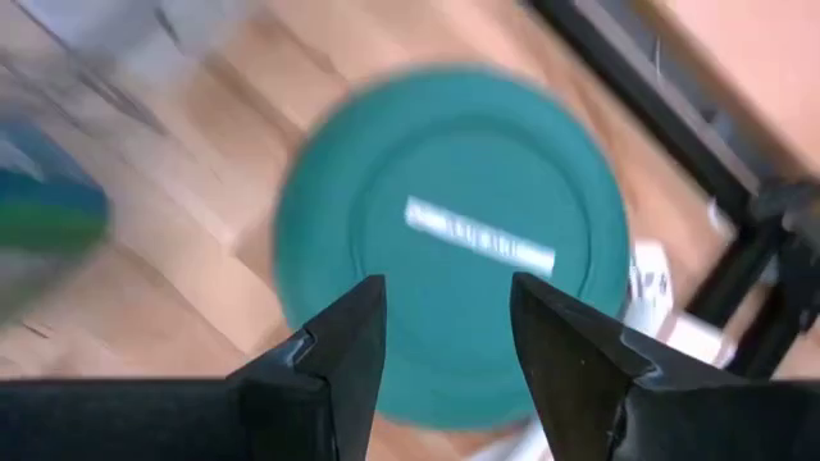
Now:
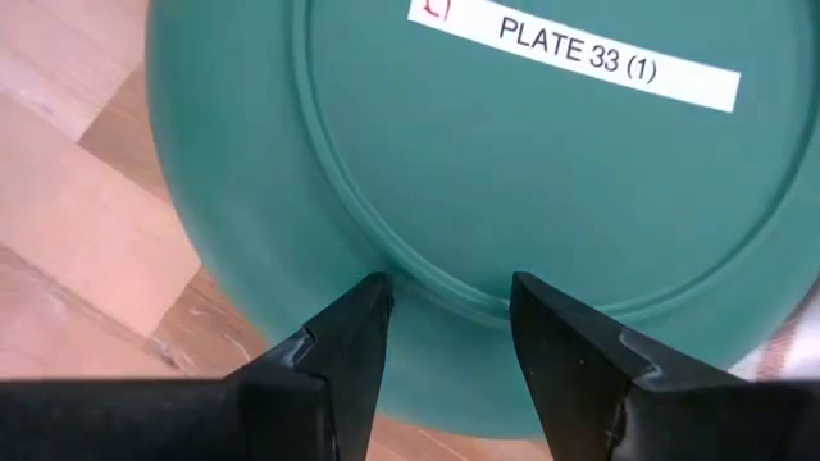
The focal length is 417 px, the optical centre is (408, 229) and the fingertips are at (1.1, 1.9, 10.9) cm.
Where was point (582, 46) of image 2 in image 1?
[482, 235]
